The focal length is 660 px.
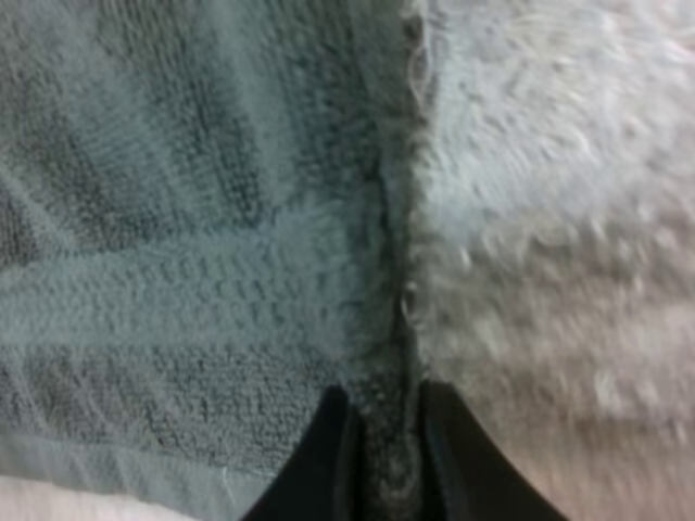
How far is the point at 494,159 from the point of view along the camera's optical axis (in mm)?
105

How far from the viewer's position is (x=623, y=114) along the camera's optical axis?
0.311 ft

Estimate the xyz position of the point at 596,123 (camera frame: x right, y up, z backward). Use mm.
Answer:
(35, 21, -97)

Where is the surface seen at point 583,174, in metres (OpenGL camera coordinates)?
(0.034, 0.015, -0.100)

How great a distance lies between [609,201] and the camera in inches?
3.92

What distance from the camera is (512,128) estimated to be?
4.12 inches

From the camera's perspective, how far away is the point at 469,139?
10.4cm

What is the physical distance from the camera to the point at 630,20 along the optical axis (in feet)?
0.297

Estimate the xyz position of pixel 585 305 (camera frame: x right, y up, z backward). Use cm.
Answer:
(3.7, -0.6, -10.7)

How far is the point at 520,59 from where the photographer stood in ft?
0.328

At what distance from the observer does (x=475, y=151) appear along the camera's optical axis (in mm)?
105

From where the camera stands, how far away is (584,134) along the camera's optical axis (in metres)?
0.098
